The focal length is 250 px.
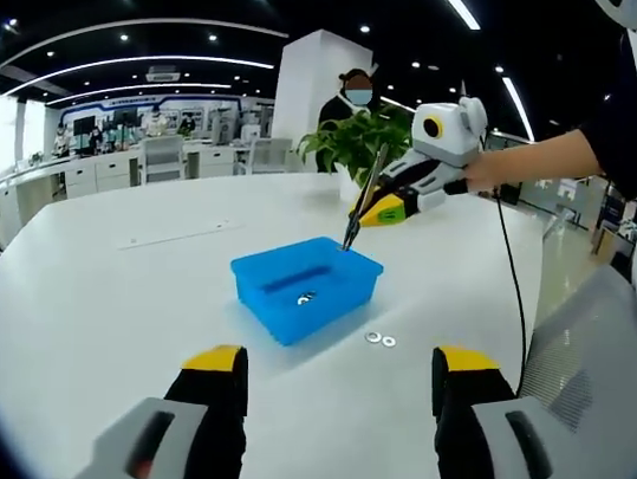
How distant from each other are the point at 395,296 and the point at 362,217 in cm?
16.4

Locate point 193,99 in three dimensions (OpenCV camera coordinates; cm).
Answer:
(-305.3, -327.5, 472.3)

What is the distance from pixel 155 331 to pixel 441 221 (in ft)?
2.669

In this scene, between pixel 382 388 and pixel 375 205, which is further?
pixel 375 205

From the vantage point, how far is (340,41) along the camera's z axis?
277.8cm

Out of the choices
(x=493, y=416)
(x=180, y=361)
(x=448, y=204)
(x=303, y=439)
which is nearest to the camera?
(x=493, y=416)

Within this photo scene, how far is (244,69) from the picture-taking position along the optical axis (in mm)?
4664

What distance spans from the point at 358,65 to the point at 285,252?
3.885 m

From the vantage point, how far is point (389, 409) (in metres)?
0.179

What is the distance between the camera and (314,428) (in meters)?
0.161

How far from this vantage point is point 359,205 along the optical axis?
0.836ft

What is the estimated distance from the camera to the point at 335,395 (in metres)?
0.194

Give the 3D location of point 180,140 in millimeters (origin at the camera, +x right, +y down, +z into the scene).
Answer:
(-1430, -997, 2122)

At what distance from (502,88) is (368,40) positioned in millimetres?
2610

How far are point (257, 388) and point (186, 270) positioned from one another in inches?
9.32

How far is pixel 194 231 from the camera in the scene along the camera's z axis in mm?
490

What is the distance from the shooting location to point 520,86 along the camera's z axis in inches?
102.34

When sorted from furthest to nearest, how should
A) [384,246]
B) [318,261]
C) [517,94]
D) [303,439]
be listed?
[517,94] > [384,246] > [318,261] > [303,439]

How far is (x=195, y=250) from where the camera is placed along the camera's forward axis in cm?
41.9

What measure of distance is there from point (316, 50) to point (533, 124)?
469.9 centimetres

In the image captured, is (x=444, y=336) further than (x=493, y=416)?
Yes

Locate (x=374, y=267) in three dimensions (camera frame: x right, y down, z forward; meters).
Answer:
(0.075, 0.039, 0.333)
